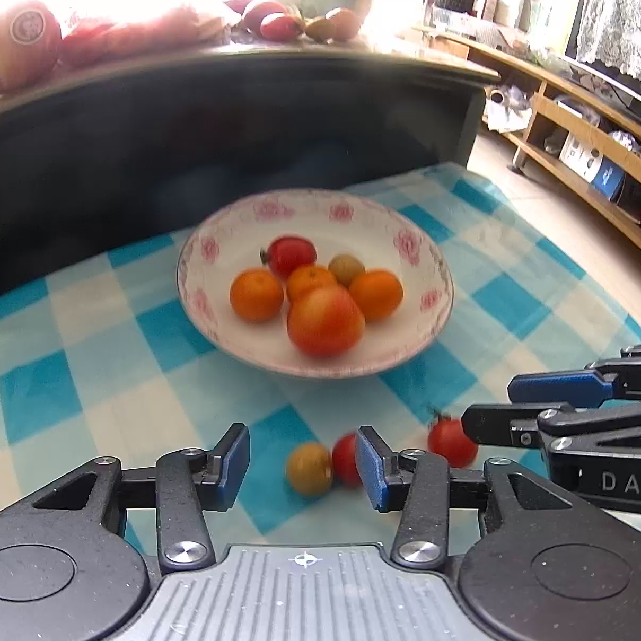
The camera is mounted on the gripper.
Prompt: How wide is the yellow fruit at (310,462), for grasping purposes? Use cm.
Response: About 2.3 cm

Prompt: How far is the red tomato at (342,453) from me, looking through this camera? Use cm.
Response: About 19.1 cm

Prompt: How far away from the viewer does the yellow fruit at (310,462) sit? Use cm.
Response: About 18.5 cm

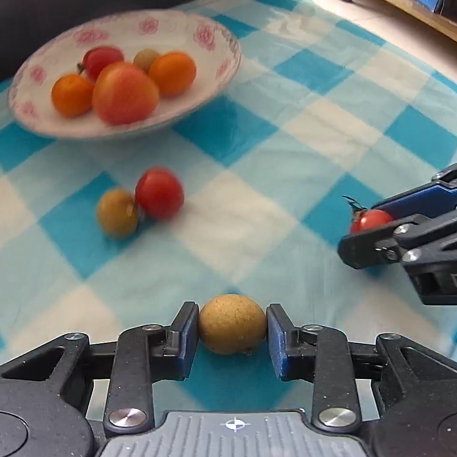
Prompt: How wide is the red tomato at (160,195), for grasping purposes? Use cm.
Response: About 2.9 cm

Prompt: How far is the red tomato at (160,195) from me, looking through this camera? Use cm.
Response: About 18.8 cm

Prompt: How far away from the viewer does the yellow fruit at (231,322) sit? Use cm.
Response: About 13.7 cm

